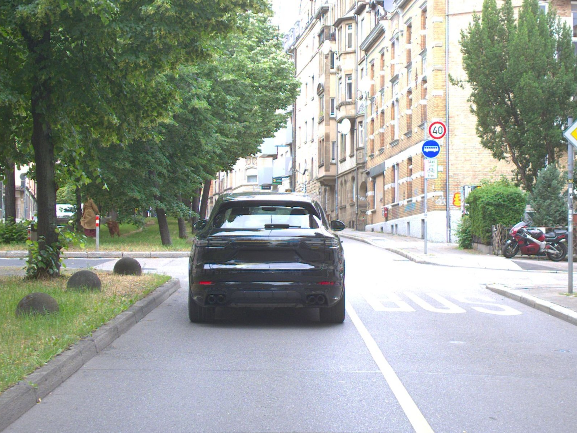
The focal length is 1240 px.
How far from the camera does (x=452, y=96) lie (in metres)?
53.2

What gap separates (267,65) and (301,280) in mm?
29722

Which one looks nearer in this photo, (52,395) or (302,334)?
(52,395)

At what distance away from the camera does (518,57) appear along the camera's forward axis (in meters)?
42.7

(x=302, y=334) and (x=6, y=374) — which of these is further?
(x=302, y=334)

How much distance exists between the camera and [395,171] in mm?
66207

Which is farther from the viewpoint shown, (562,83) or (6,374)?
(562,83)

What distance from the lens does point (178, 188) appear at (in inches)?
1514

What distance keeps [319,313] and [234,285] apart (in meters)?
1.22

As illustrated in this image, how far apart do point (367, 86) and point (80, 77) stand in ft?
193

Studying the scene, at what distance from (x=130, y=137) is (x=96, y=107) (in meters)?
2.68

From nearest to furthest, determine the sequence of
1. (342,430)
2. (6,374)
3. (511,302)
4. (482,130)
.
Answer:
(342,430)
(6,374)
(511,302)
(482,130)

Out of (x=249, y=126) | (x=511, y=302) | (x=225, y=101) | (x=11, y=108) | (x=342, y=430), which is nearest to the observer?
(x=342, y=430)

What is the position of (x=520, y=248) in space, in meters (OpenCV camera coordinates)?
(6.99, 0.96, 37.15)

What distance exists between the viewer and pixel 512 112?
41.8 metres

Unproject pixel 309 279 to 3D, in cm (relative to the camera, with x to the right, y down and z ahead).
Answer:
(24, 73, 1438)

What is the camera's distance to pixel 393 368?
37.7ft

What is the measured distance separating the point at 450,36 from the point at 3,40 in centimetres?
3470

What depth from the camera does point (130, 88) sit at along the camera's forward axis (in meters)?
21.1

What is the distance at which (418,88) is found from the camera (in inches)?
2355

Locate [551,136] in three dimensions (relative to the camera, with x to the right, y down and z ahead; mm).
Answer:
(8744, -2633, 40953)

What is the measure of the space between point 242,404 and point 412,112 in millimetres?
52964

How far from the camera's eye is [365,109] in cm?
7721
